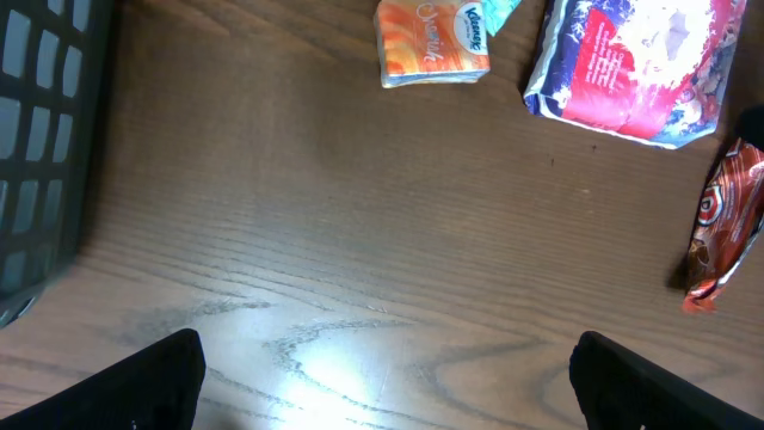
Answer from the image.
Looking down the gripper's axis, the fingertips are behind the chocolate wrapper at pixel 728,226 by 0.218 m.
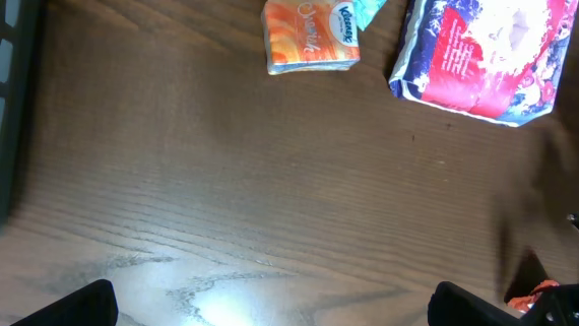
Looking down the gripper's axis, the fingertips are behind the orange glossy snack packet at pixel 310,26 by 0.213 m.
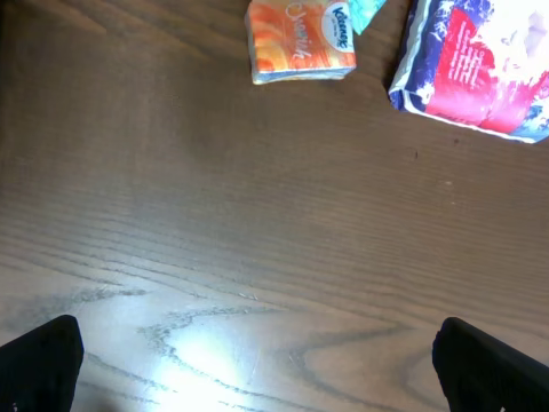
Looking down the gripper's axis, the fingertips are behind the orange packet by 0.206 m.
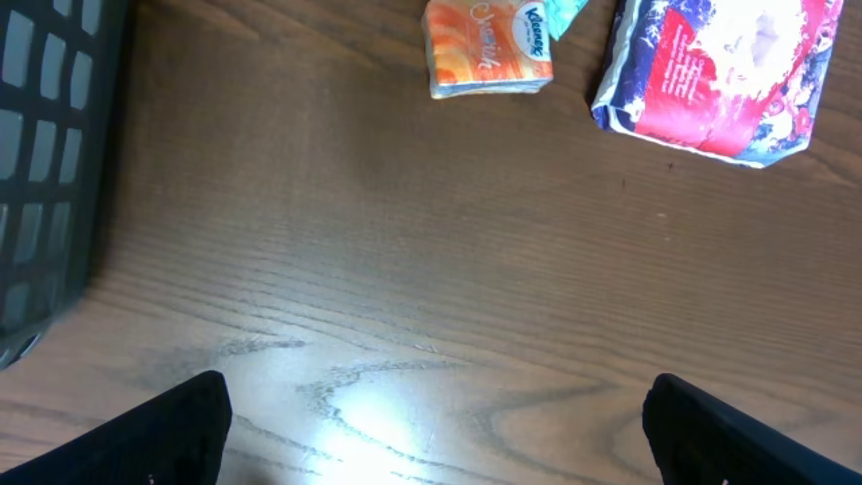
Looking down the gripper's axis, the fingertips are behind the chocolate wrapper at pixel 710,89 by 0.194 m.
